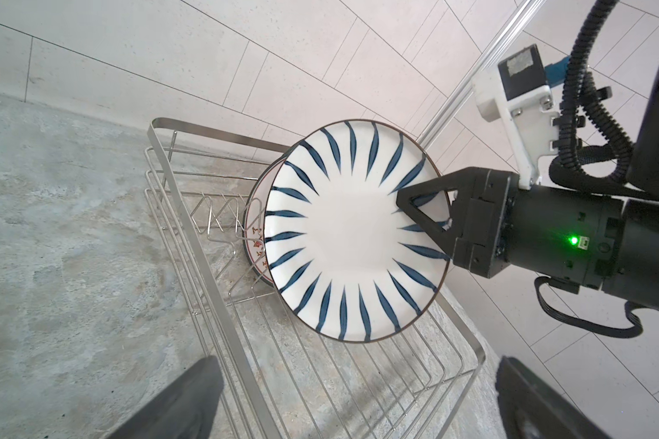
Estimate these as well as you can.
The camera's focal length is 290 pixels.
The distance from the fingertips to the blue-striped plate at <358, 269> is 19 centimetres.
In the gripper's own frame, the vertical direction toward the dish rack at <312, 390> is down.
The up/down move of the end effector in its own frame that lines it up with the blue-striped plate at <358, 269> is 9 centimetres down.
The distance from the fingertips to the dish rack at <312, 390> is 29 centimetres.
